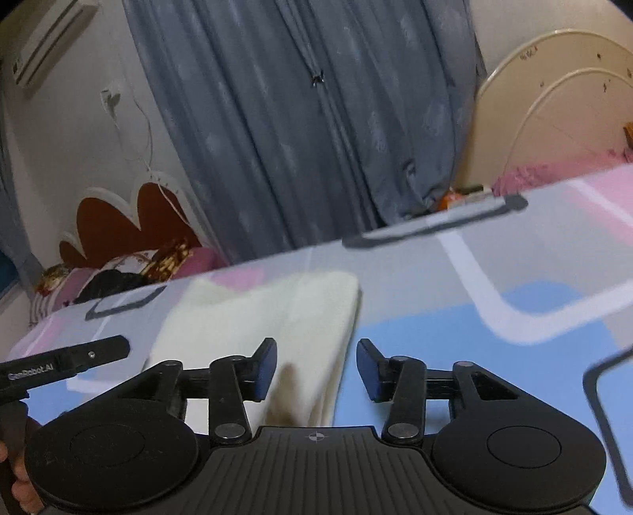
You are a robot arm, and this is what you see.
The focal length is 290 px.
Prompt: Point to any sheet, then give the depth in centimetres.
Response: (494, 324), 18.9cm

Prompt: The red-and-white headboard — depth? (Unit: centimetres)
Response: About 138.4cm from the camera.

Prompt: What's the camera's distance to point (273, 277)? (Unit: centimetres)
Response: The camera is 35.7cm from point (273, 277).

